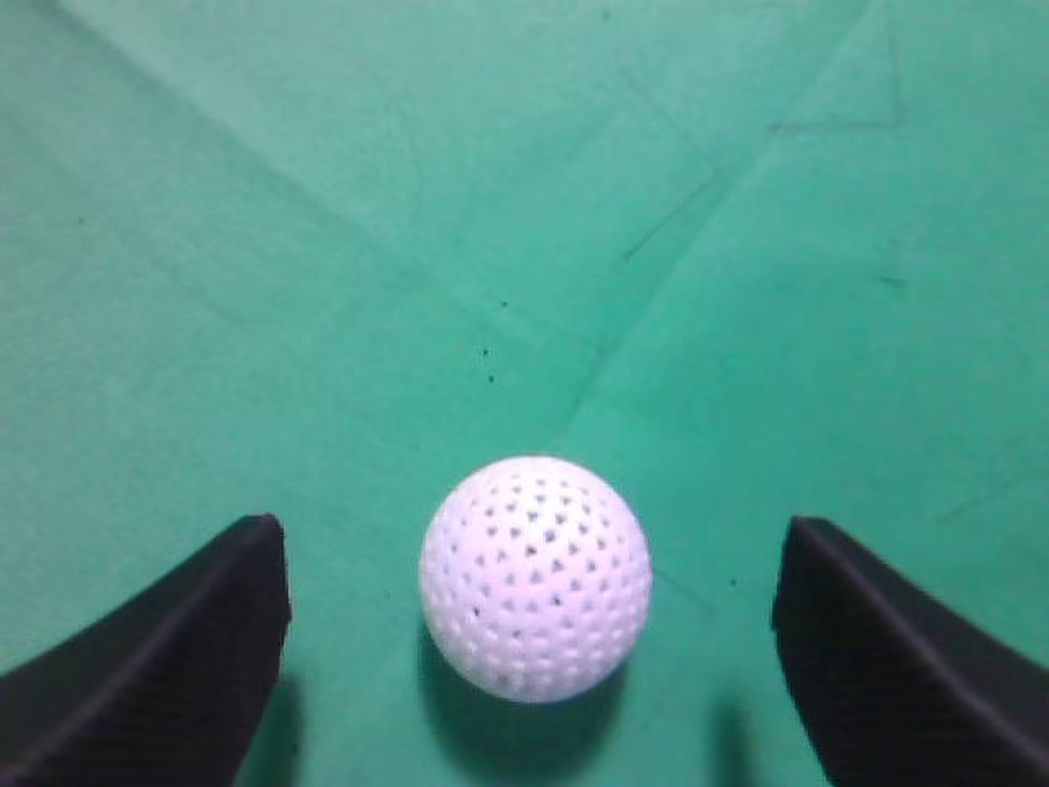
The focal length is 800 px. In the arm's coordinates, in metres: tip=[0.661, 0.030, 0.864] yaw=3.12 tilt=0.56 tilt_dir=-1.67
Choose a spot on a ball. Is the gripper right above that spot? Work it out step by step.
Ball: at (538, 577)
Spot straight below the gripper: (538, 577)
Offset right in the picture ≈ 0.000 m
Offset up in the picture ≈ 0.000 m
Picture right, in the arm's axes = (cos(yaw), sin(yaw)) = (cos(3.12), sin(3.12)) = (-1.000, 0.022)
Picture up, in the arm's axes = (-sin(yaw), cos(yaw)) = (-0.022, -1.000)
Move = offset right × picture right + offset up × picture up = 0.000 × (-1.000, 0.022) + 0.000 × (-0.022, -1.000) = (0.000, 0.000) m
Goal = tip + move = (0.661, 0.030) + (0.000, 0.000) = (0.661, 0.030) m
Distance to move = √(0.000² + 0.000²) = 0.000 m
Lined up (within 0.02 m)? 0.000 < 0.02, so yes
